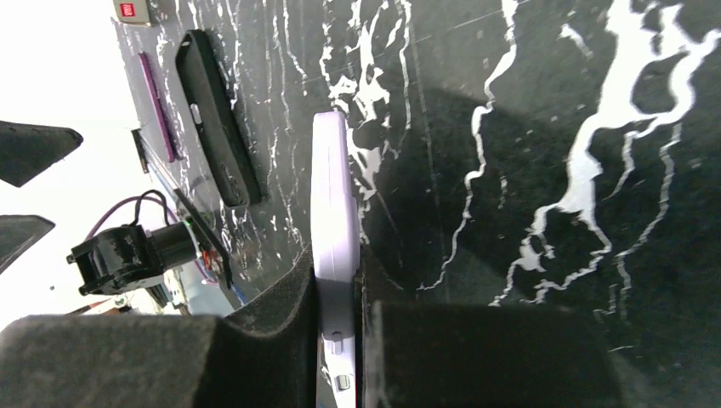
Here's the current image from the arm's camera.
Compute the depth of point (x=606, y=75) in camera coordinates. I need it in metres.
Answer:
0.096
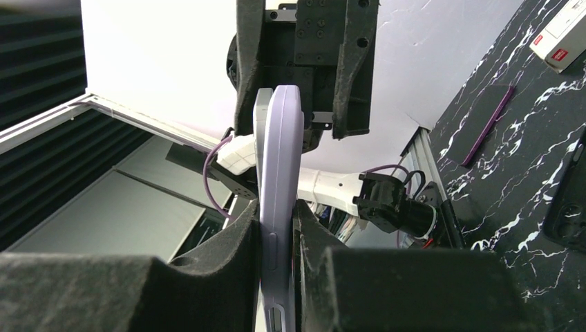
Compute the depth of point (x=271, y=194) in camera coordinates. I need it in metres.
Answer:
0.108
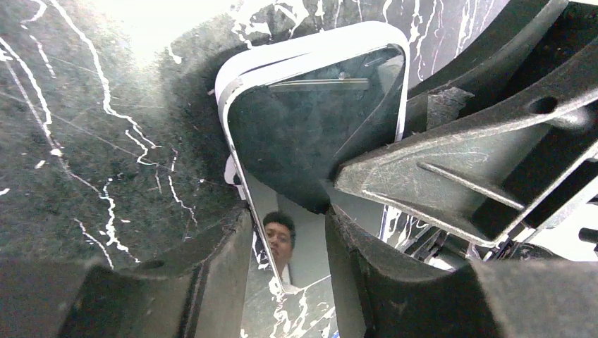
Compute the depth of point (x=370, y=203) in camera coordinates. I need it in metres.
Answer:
0.154
